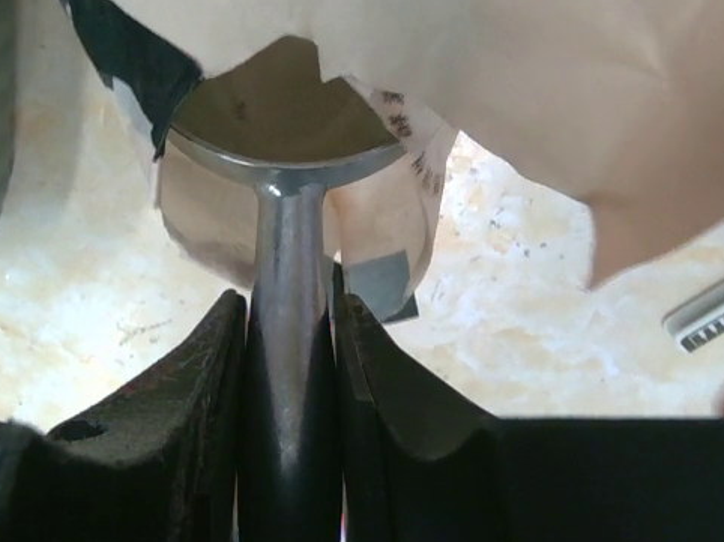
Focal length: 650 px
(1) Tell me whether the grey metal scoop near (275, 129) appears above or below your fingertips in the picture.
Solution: Above
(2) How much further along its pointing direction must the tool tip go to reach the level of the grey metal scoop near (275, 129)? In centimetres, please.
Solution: Approx. 2.0 centimetres
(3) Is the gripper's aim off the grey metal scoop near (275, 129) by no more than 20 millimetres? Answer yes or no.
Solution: No
